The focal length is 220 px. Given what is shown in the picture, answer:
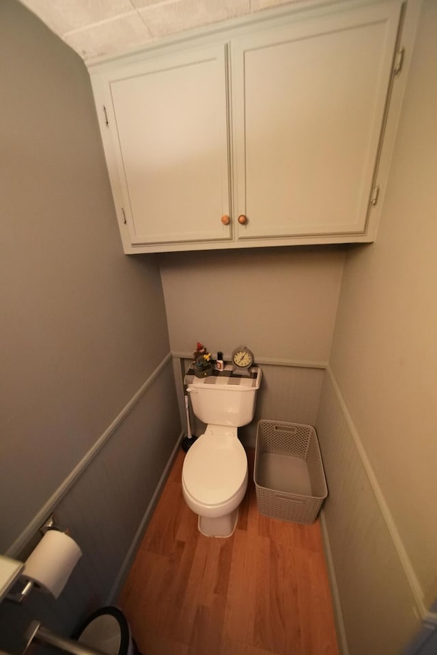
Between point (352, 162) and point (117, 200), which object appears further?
point (117, 200)

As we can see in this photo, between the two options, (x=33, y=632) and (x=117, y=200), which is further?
(x=117, y=200)

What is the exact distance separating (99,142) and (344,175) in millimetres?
1024

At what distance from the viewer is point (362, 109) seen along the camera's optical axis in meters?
0.77

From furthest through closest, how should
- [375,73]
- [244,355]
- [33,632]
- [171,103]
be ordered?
1. [244,355]
2. [171,103]
3. [375,73]
4. [33,632]

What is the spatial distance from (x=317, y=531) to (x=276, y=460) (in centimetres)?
42

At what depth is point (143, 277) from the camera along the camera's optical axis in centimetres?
128

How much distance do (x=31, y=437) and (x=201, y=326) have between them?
1022mm

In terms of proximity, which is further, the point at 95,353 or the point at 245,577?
the point at 245,577

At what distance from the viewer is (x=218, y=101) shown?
85 cm

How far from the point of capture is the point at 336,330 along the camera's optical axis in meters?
1.28

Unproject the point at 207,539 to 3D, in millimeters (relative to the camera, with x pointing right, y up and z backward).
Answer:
(-61, -1230, -1288)

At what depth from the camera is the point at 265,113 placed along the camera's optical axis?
0.83 m

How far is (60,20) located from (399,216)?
4.18 feet

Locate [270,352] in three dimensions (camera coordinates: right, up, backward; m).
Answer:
(0.34, -0.16, -1.48)

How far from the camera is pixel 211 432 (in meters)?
1.43

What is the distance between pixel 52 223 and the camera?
763mm

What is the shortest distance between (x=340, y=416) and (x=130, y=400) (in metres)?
1.08

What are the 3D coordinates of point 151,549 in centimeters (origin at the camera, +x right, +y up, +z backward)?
(-38, -126, -126)

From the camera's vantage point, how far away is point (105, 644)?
846 mm

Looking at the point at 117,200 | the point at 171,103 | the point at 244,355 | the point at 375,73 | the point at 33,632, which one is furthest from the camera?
the point at 244,355

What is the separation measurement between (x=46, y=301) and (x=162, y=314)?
2.61 feet

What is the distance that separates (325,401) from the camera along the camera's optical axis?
4.55ft
